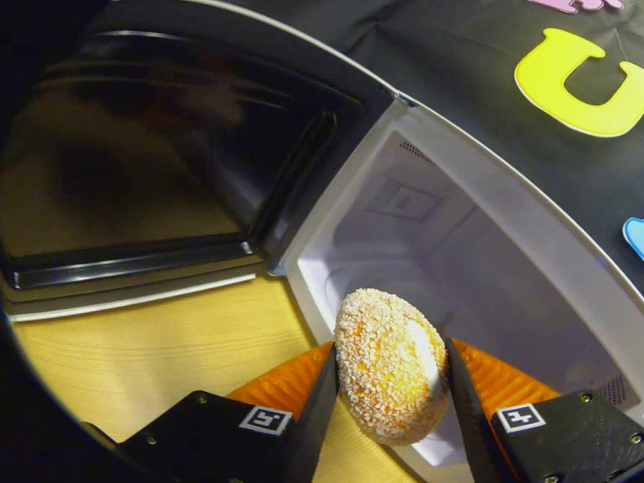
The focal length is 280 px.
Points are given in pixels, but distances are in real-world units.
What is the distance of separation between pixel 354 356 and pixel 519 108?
61.7cm

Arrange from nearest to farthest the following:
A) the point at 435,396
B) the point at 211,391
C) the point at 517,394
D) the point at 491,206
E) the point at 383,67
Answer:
1. the point at 517,394
2. the point at 435,396
3. the point at 491,206
4. the point at 211,391
5. the point at 383,67

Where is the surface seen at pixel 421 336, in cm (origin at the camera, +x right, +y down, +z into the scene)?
(4.6, 5.3, 11.6)

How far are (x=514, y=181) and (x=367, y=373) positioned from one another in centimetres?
13.1

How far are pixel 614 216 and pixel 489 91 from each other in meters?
0.415

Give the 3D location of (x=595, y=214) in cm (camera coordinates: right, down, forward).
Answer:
(49.7, -5.5, 30.5)

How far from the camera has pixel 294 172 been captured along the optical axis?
0.674 ft

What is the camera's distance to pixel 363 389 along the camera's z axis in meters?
0.103

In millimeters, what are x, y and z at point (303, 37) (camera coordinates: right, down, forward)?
(-20, -121, 105)

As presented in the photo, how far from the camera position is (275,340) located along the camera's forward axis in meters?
0.239

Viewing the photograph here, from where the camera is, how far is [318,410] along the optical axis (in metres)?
0.082

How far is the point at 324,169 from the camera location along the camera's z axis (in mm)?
213

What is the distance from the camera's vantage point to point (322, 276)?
0.885 ft

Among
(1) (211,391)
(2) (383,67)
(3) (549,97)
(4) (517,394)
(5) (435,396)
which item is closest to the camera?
(4) (517,394)

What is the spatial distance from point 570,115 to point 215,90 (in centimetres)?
59.1

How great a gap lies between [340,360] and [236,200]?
14.8cm

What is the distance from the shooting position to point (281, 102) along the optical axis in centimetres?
14.4

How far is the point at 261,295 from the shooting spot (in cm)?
27.2

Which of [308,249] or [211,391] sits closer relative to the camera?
[211,391]

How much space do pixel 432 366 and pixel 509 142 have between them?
553 mm

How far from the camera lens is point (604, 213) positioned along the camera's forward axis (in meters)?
0.289

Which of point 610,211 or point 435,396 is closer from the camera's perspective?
point 435,396

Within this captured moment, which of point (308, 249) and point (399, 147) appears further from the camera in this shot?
point (308, 249)
